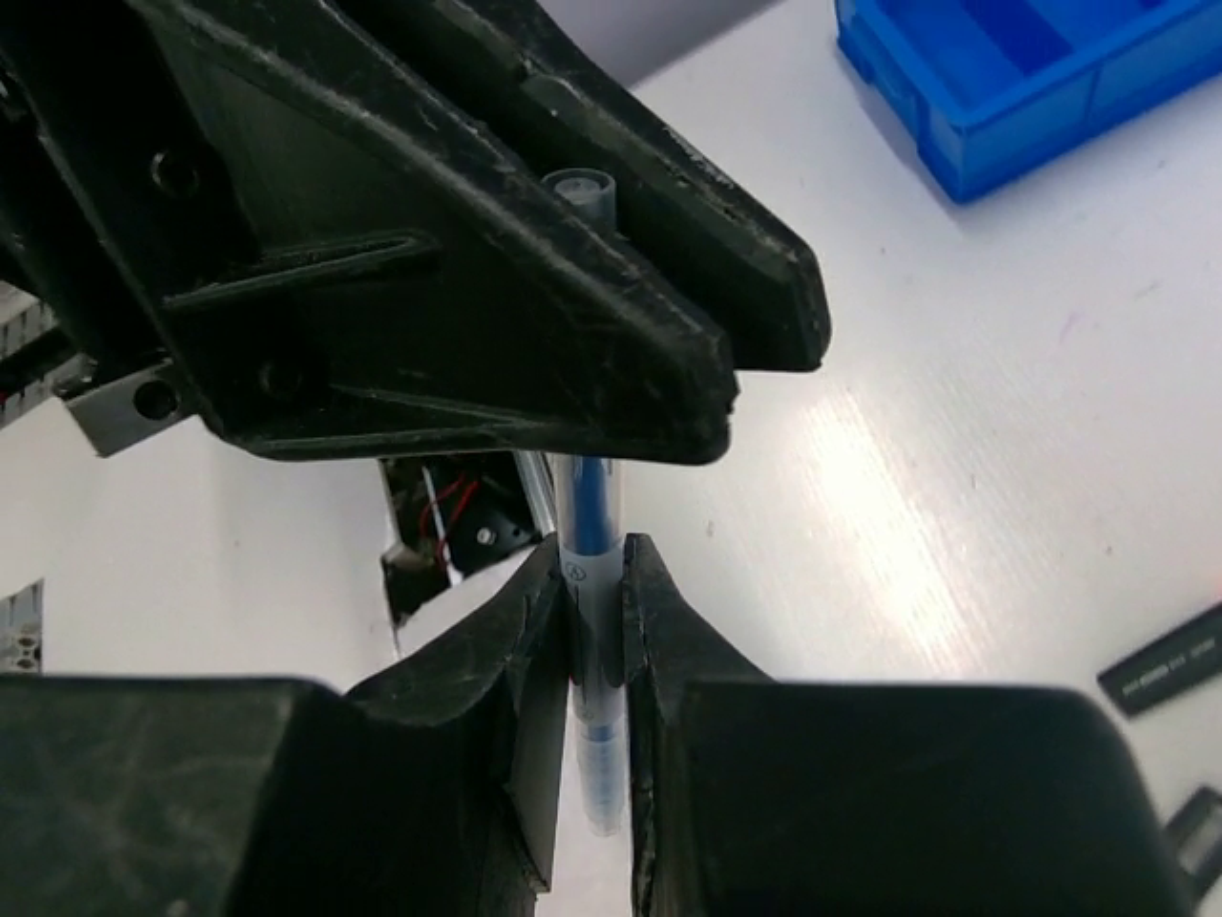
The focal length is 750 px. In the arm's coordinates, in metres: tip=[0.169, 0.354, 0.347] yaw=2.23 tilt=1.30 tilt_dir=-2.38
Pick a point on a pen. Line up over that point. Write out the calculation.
Pen: pixel (594, 518)
Where the gripper would land: (598, 549)
Offset right in the image ≈ 0.014 m
Offset up in the image ≈ -0.007 m (measured parallel to the ground, though from here the point appears above the landing spot)
Image right, in the arm's axes = (cos(yaw), sin(yaw)) = (cos(2.23), sin(2.23)) = (-0.612, 0.790)
Image up, in the arm's axes = (-sin(yaw), cos(yaw)) = (-0.790, -0.612)
Move = offset right · image right + offset up · image up = 0.014 · (-0.612, 0.790) + (-0.007) · (-0.790, -0.612) = (-0.003, 0.015) m
Goal = tip + move = (0.169, 0.354) + (-0.003, 0.015) = (0.166, 0.369) m
Distance to move = √((-0.003)² + 0.015²) = 0.015 m
Already lined up (within 0.02 m)? 0.015 < 0.02, so yes
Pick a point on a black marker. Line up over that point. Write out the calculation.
Black marker: pixel (1165, 660)
Where the gripper would land: (598, 549)
Offset right in the image ≈ 0.171 m
Offset up in the image ≈ 0.012 m (measured parallel to the ground, though from here the point appears below the landing spot)
Image right, in the arm's axes = (cos(yaw), sin(yaw)) = (cos(2.23), sin(2.23)) = (-0.612, 0.790)
Image up, in the arm's axes = (-sin(yaw), cos(yaw)) = (-0.790, -0.612)
Move = offset right · image right + offset up · image up = 0.171 · (-0.612, 0.790) + 0.012 · (-0.790, -0.612) = (-0.114, 0.128) m
Goal = tip + move = (0.169, 0.354) + (-0.114, 0.128) = (0.055, 0.482) m
Distance to move = √((-0.114)² + 0.128²) = 0.171 m
Already lined up (within 0.02 m)? 0.171 ≥ 0.02, so no
